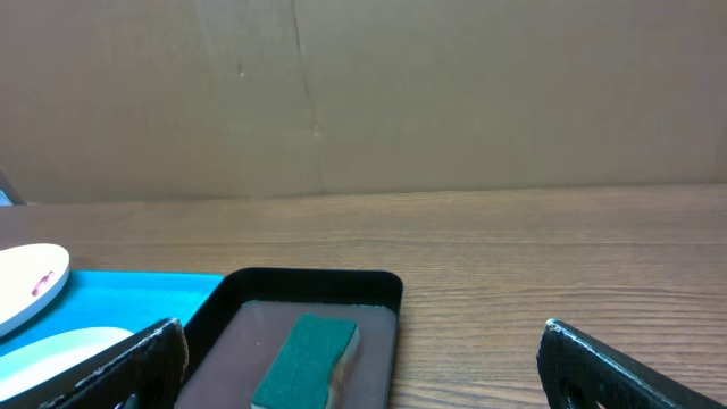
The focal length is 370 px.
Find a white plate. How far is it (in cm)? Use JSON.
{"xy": [34, 263], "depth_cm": 49.3}
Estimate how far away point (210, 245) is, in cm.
53.4
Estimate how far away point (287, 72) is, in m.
0.565
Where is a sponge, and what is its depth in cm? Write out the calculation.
Location: (303, 376)
Opposite edges: (278, 354), (342, 380)
Size in the image = sqrt((342 - 278)^2 + (380 - 354)^2) = 69 px
Physical size: about 5.4 cm
Depth = focal length * physical size / size in the image = 370 * 5.4 / 69 = 29.0 cm
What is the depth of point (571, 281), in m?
0.382
